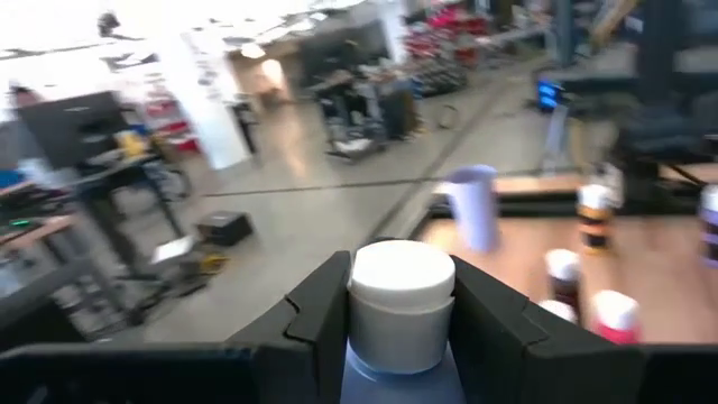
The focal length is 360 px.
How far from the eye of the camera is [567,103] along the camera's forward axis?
1.068 metres

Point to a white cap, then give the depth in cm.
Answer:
(403, 282), 8.1 cm

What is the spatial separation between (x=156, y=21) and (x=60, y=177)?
133.27 inches

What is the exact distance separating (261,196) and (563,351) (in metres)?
4.353

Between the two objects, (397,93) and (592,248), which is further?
(397,93)

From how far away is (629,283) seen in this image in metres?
0.457

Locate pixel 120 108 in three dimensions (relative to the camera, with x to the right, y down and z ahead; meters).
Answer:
(-1.796, -0.721, 2.675)

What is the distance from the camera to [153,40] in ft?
15.979

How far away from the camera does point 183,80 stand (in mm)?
5192

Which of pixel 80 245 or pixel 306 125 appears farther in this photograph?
pixel 306 125

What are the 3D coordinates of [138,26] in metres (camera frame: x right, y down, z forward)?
(-2.951, -2.361, 4.743)

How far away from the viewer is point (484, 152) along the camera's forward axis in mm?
3459

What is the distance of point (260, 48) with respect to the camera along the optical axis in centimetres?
561.3

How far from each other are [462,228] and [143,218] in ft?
15.993

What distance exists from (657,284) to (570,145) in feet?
3.033

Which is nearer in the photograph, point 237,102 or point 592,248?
point 592,248

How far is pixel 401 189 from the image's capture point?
10.740 feet

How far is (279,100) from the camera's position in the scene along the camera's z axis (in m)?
6.070
